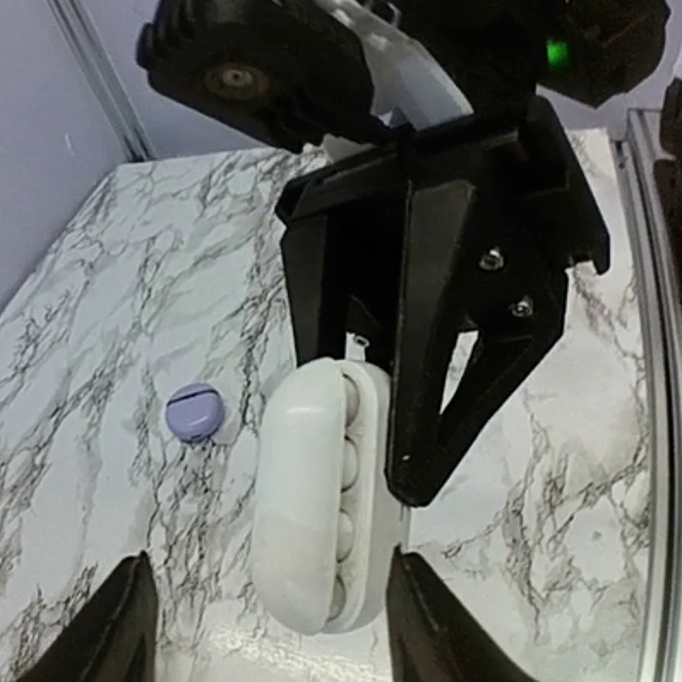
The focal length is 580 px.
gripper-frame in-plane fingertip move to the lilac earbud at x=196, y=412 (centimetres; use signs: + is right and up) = (-6, -20)
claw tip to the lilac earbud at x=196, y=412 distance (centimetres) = 37
